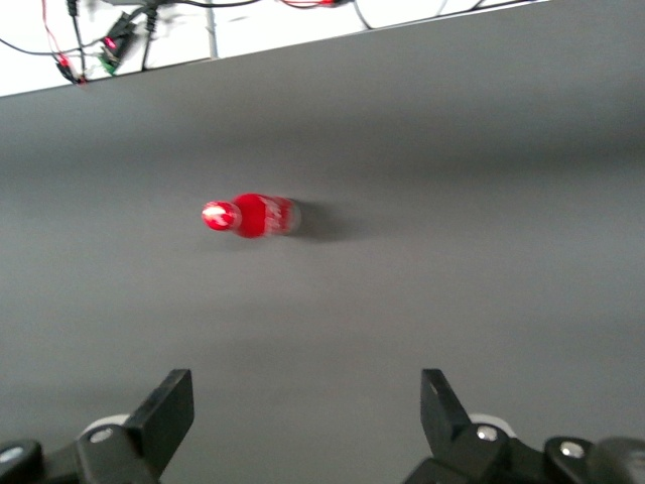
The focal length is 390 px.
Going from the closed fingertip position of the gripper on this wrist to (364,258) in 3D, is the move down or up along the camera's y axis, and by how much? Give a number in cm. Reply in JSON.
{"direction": "up", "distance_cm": 3.2}

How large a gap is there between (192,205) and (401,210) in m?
0.30

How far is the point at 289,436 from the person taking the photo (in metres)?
0.55

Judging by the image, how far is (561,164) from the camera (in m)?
0.46

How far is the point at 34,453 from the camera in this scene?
97 millimetres

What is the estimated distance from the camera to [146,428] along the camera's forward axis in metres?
0.11

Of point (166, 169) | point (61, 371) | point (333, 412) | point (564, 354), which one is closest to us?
point (564, 354)

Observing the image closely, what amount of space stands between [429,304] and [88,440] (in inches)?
17.71

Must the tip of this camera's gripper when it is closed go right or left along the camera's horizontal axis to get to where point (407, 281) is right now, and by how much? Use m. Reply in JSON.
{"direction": "right", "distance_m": 0.115}

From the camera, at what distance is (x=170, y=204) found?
0.57 m

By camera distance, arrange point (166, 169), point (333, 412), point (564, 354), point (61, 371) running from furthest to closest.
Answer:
point (61, 371)
point (166, 169)
point (333, 412)
point (564, 354)

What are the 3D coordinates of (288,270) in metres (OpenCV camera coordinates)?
(-0.053, 0.039, 0.538)

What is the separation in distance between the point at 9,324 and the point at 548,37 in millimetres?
897

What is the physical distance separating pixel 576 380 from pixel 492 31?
1.445 ft

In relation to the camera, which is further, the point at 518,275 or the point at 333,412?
the point at 333,412

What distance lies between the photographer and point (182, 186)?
56.5 centimetres

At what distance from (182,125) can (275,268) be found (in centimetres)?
24.8

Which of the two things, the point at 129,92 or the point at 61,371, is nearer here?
the point at 129,92

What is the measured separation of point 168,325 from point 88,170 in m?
0.27

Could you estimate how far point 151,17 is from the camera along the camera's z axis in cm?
55.6

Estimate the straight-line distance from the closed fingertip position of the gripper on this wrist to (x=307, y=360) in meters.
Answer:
0.40

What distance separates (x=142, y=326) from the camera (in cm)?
58.9

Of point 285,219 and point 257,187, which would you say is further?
point 257,187

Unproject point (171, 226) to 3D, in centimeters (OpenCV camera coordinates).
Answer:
(-22.9, -2.4, 57.2)

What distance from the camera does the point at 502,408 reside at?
48.9 centimetres

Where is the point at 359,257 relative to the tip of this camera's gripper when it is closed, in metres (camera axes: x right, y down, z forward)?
(0.052, -0.033, 0.363)

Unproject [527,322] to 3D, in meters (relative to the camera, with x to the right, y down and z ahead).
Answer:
(0.249, 0.099, 0.479)
